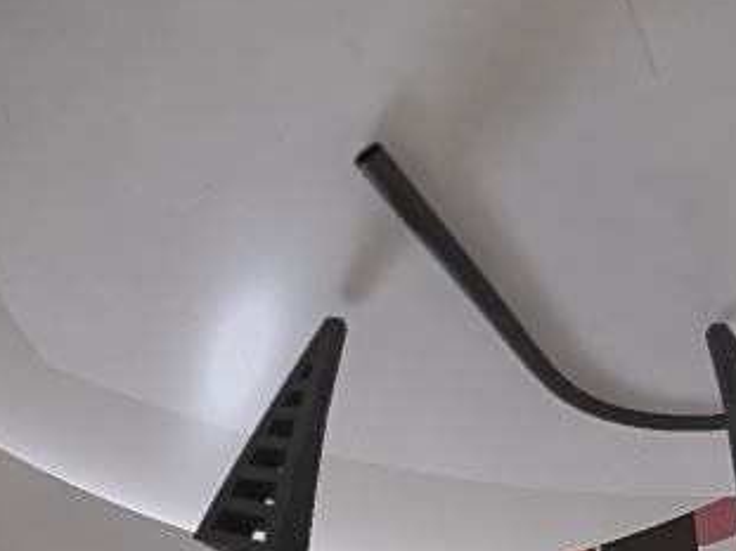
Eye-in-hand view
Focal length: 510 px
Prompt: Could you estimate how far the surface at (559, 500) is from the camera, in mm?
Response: 267 mm

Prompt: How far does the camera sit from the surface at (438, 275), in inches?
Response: 5.1 in

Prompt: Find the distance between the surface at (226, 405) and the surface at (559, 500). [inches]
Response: 7.7 in

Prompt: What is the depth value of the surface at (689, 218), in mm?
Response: 97 mm

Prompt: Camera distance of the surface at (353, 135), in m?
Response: 0.102 m

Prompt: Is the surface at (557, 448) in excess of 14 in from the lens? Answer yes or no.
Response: No

